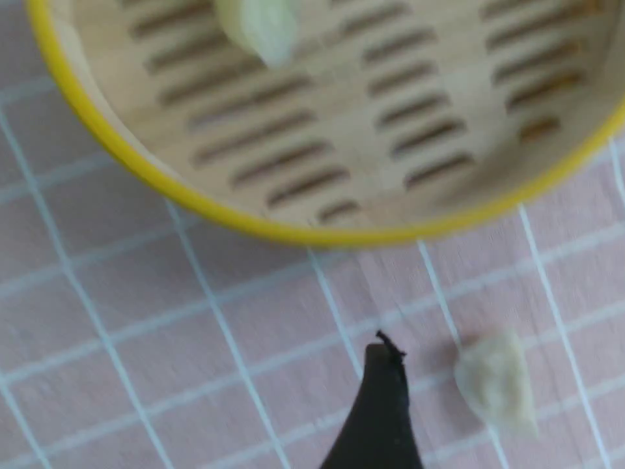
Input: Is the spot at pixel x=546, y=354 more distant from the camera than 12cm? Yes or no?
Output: yes
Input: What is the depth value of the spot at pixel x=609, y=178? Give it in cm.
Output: About 26.8cm.
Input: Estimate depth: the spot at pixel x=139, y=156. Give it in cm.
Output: About 18.9cm from the camera.
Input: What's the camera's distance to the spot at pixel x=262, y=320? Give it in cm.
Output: The camera is 26.2cm from the spot at pixel x=262, y=320.
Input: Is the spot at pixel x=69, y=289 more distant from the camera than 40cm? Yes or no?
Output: no
